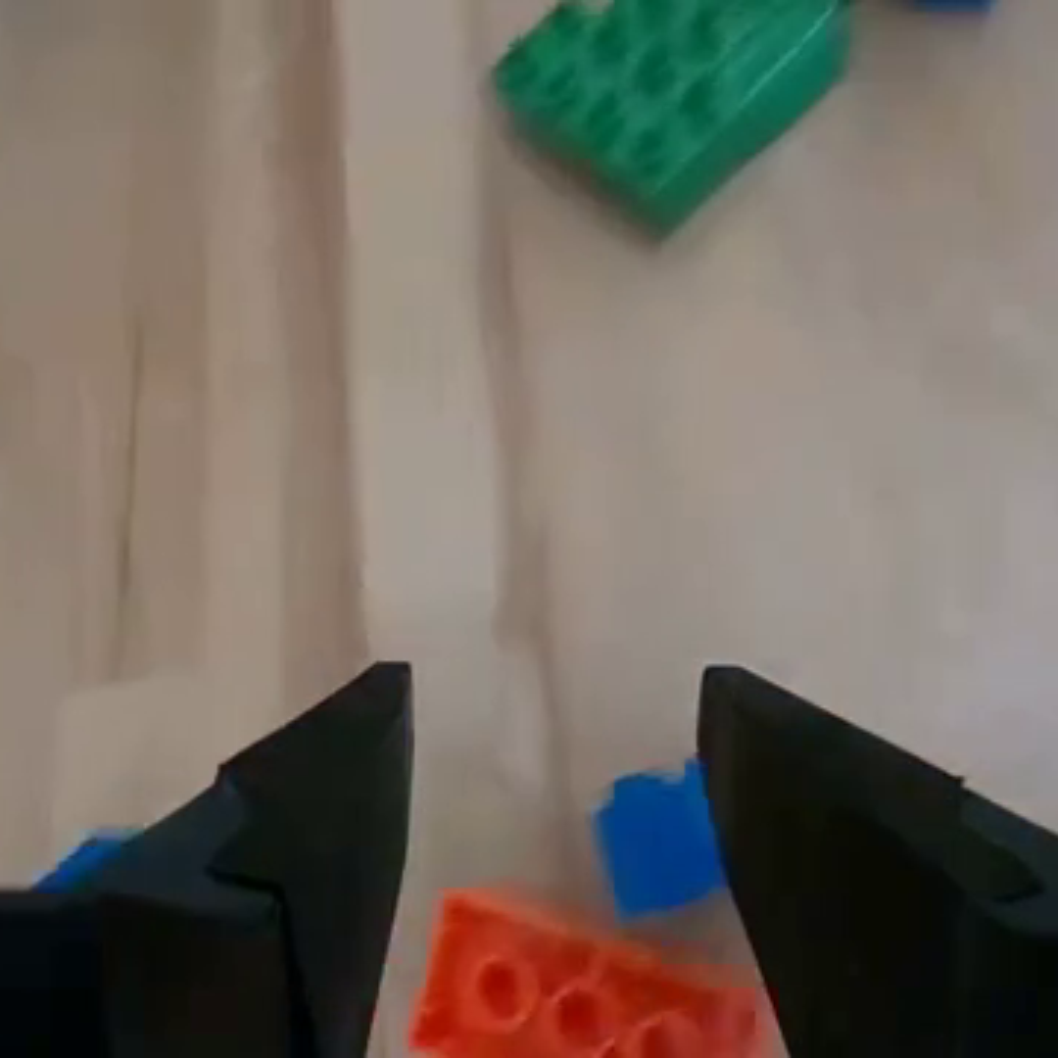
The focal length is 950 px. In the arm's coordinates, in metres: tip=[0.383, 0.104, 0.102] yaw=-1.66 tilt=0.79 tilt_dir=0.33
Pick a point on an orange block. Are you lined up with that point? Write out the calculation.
Orange block: at (568, 980)
Spot straight below the gripper: (715, 777)
Error right in the picture: about -0.022 m
Error up in the picture: about -0.037 m
Picture right, in the arm's axes = (cos(yaw), sin(yaw)) = (cos(-1.66), sin(-1.66)) = (-0.089, -0.996)
Picture up, in the arm's axes = (-sin(yaw), cos(yaw)) = (0.996, -0.089)
Move = error right * picture right + error up * picture up = -0.022 * (-0.089, -0.996) + (-0.037) * (0.996, -0.089) = (-0.035, 0.025) m
New position = tip + move = (0.383, 0.104) + (-0.035, 0.025) = (0.348, 0.129) m
Distance to move = sqrt((-0.035)^2 + 0.025^2) = 0.043 m
Lined up (within 0.02 m)? 0.043 >= 0.02, so no
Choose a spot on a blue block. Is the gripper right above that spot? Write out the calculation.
Blue block: at (650, 839)
Spot straight below the gripper: (715, 777)
Error right in the picture: about -0.008 m
Error up in the picture: about -0.014 m
Picture right, in the arm's axes = (cos(yaw), sin(yaw)) = (cos(-1.66), sin(-1.66)) = (-0.089, -0.996)
Picture up, in the arm's axes = (-sin(yaw), cos(yaw)) = (0.996, -0.089)
Move = error right * picture right + error up * picture up = -0.008 * (-0.089, -0.996) + (-0.014) * (0.996, -0.089) = (-0.013, 0.009) m
New position = tip + move = (0.383, 0.104) + (-0.013, 0.009) = (0.370, 0.113) m
Distance to move = sqrt((-0.013)^2 + 0.009^2) = 0.016 m
Lined up (within 0.02 m)? 0.016 < 0.02, so yes
